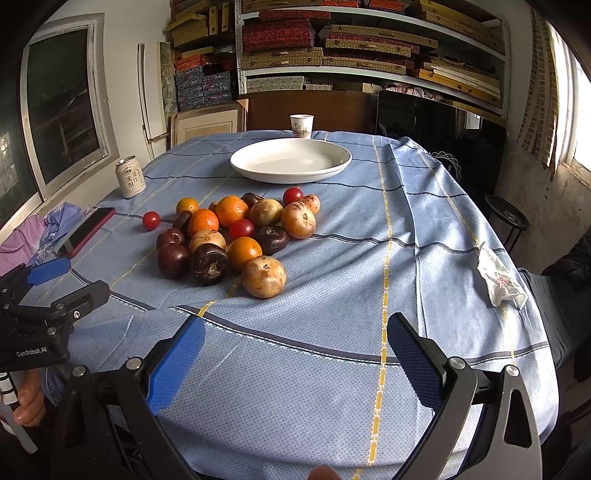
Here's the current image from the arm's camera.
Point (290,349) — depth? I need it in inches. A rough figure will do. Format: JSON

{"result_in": 7}

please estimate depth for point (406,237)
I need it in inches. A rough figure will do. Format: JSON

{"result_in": 11}

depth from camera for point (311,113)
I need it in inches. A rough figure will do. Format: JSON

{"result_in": 50}

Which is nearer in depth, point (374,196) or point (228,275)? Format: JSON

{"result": "point (228,275)"}

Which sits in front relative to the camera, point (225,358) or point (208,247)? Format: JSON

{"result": "point (225,358)"}

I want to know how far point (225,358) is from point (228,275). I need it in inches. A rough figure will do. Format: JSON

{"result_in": 4}

